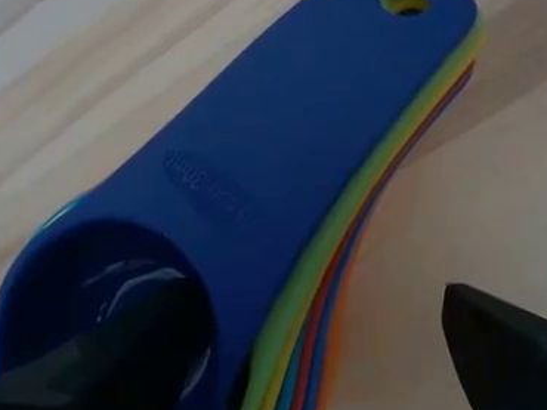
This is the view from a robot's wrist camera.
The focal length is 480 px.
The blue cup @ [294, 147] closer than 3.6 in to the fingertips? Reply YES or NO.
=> YES
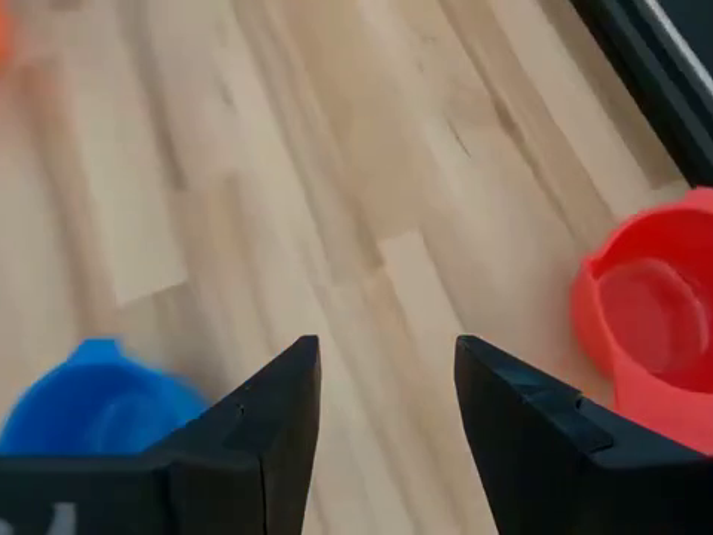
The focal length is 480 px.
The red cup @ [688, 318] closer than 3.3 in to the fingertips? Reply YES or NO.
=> NO
